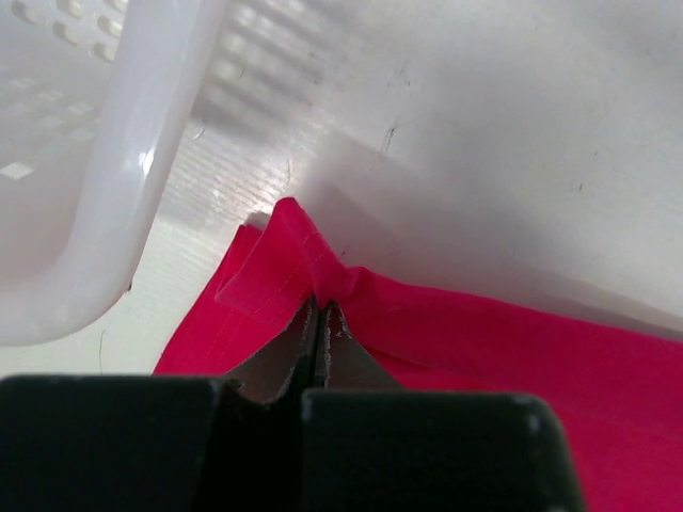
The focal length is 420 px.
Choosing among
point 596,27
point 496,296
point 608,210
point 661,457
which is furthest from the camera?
point 661,457

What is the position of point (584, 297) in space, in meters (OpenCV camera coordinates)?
(0.111, 0.017, 0.187)

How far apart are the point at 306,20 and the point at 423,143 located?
2.48 inches

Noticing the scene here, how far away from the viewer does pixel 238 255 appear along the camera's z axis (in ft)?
0.624

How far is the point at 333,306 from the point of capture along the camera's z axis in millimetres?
135

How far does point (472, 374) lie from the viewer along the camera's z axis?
0.640ft

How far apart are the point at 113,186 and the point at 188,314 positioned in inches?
5.72

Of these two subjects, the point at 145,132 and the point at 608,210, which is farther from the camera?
the point at 608,210

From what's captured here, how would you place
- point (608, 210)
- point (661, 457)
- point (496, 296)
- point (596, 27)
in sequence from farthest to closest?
point (661, 457), point (496, 296), point (608, 210), point (596, 27)

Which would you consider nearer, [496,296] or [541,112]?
[541,112]

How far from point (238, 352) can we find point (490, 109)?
163 mm

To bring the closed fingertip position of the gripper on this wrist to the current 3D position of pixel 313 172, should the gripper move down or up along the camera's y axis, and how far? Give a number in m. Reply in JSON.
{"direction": "up", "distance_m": 0.054}

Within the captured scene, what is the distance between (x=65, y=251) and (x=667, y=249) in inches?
8.45

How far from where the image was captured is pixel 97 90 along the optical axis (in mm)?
157

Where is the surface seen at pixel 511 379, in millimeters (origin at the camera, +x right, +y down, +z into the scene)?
(81, 57, 195)

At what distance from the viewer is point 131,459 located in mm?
30

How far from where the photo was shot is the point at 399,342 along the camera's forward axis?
18.7 centimetres

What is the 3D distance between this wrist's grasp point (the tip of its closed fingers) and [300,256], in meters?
0.025

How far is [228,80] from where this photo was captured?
0.163m

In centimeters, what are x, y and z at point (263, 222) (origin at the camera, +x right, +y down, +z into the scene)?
(-3.4, -1.6, 18.6)

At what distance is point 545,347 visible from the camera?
0.189 metres

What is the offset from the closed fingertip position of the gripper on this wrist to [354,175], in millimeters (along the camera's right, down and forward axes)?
(12, -52, 24)

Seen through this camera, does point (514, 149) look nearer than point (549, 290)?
Yes

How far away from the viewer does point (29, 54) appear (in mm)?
154

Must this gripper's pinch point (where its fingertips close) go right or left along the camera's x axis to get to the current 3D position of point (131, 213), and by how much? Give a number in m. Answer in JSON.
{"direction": "left", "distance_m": 0.032}

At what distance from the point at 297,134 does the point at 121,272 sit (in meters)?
0.105

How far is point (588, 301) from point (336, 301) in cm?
11.9
